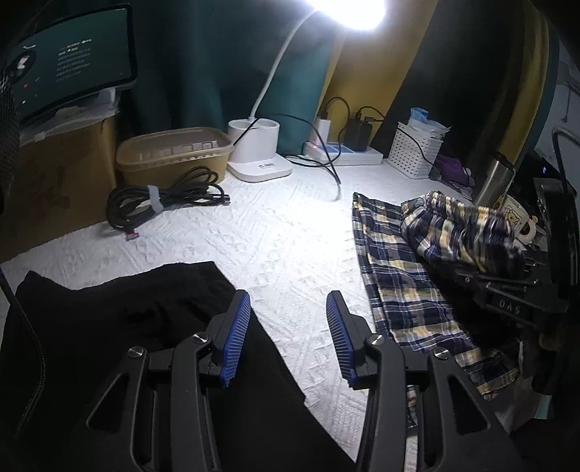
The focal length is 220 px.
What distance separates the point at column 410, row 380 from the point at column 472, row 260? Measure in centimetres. 17.6
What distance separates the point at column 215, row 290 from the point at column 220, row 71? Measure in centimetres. 30.9
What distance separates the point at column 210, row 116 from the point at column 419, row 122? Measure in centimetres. 42.8
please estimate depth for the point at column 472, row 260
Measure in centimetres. 16.5
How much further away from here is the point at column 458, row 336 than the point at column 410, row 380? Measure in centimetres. 10.0
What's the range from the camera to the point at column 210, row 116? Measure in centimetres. 30.3
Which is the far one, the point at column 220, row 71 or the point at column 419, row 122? point at column 419, row 122
